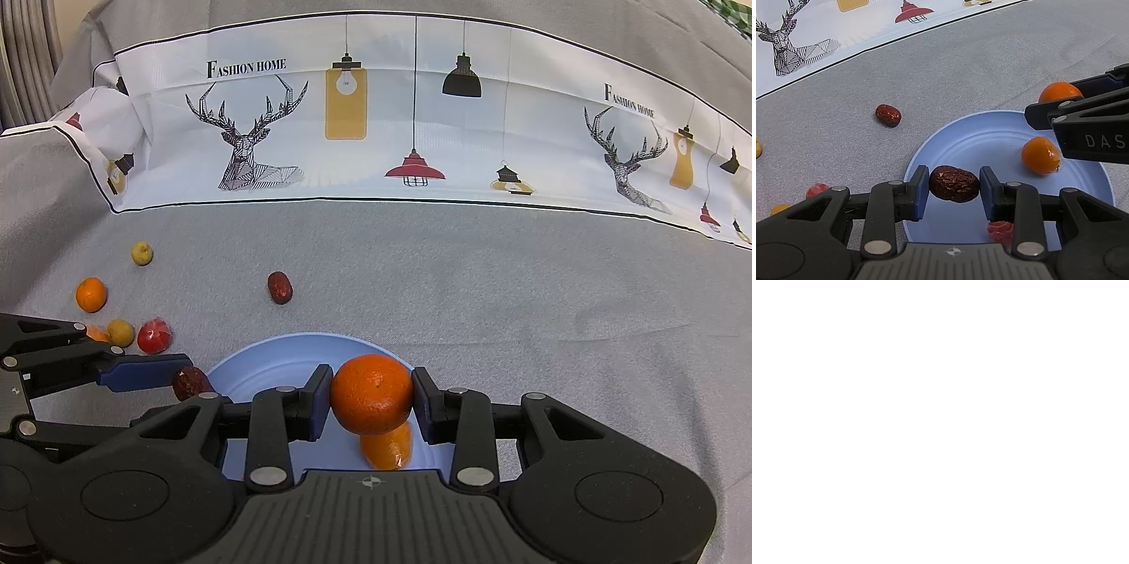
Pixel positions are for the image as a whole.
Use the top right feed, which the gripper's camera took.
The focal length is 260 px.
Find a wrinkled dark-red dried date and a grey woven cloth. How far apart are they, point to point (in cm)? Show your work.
Wrinkled dark-red dried date: pixel (953, 183), depth ~ 14.2 cm
Grey woven cloth: pixel (998, 58), depth ~ 39.5 cm
Offset across the image ~ 13.8 cm
Depth offset = 39.5 - 14.2 = 25.3 cm
Distance = sqrt(offset across the image**2 + depth offset**2) = sqrt(13.8**2 + 25.3**2) = 28.8 cm
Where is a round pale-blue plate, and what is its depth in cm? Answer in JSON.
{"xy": [963, 134], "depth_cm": 27.7}
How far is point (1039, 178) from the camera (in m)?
0.251
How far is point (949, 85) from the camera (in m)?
0.350
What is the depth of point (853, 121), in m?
0.304
